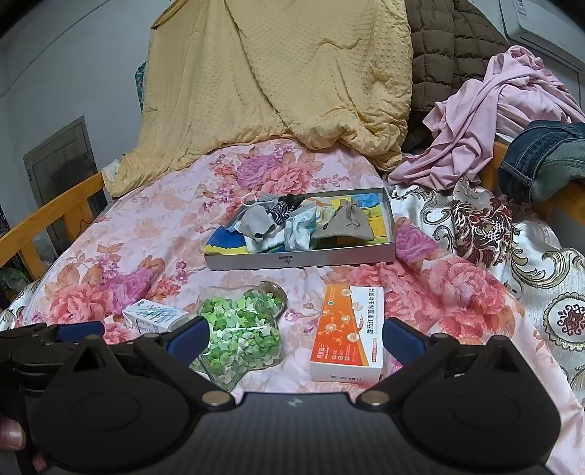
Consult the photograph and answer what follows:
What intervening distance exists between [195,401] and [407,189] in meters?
0.655

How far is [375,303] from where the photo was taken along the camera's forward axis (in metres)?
0.332

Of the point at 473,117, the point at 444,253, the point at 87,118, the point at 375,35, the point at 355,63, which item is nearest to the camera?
the point at 444,253

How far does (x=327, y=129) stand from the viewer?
71.2 centimetres

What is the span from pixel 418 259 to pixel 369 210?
0.234 m

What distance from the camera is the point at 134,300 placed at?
0.417 metres

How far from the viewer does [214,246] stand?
54.0 centimetres

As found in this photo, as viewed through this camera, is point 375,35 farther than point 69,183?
No

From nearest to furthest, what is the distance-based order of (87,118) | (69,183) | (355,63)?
1. (355,63)
2. (87,118)
3. (69,183)

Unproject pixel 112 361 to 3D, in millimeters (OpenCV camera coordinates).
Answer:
(-53, 31, 61)

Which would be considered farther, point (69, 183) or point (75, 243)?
point (69, 183)

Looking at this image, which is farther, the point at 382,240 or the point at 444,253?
the point at 382,240

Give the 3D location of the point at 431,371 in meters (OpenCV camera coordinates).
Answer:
(0.038, 0.033, 0.064)

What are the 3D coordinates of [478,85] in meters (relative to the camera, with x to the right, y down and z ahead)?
(0.457, -0.425, 0.464)

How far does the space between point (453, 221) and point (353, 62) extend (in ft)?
2.598

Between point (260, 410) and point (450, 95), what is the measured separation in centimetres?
85.3

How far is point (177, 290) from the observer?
1.532ft

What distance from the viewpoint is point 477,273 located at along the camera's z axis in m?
0.298

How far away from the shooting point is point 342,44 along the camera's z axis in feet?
2.694

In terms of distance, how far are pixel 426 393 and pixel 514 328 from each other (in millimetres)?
288

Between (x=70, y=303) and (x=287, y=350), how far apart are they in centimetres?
40.2

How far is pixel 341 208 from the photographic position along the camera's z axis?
49.9cm

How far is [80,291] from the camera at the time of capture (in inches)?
15.18
